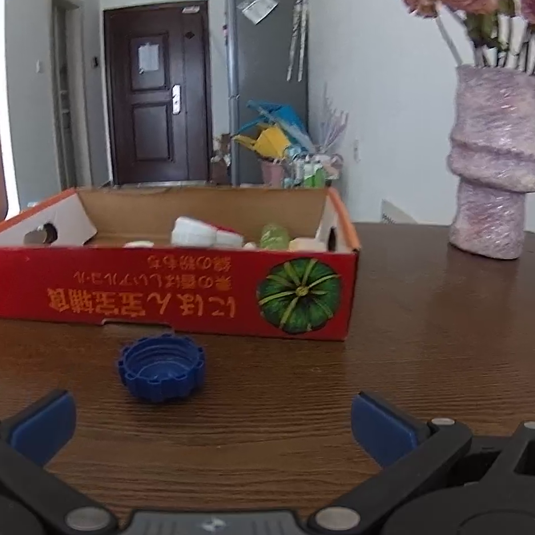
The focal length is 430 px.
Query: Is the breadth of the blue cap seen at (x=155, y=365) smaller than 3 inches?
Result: yes
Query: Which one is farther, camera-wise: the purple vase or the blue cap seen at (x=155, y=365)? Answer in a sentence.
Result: Of the purple vase and the blue cap seen at (x=155, y=365), the more distant from the viewpoint is the purple vase.
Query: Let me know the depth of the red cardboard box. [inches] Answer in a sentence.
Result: The distance between the lens and the red cardboard box is 12.3 inches.
